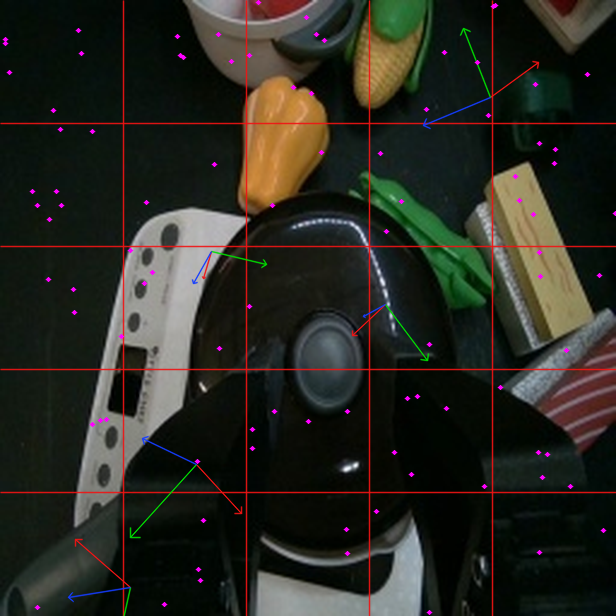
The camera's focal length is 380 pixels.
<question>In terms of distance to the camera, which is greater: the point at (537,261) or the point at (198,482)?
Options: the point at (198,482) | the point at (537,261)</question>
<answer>the point at (537,261)</answer>
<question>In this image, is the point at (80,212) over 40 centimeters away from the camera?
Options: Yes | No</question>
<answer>No</answer>
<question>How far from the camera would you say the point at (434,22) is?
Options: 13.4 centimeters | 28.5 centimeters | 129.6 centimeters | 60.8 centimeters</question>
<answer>28.5 centimeters</answer>
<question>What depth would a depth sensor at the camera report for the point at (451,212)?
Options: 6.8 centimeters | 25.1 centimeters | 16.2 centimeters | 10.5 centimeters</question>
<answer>25.1 centimeters</answer>
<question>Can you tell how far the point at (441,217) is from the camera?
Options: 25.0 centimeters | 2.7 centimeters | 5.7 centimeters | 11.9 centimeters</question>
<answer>25.0 centimeters</answer>
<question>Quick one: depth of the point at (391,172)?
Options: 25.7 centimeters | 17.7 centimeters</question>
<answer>25.7 centimeters</answer>
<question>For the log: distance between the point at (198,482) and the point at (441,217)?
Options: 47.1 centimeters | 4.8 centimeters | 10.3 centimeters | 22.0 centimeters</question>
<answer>22.0 centimeters</answer>
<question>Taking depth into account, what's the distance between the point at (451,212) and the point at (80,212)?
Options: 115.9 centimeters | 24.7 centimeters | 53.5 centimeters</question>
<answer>24.7 centimeters</answer>
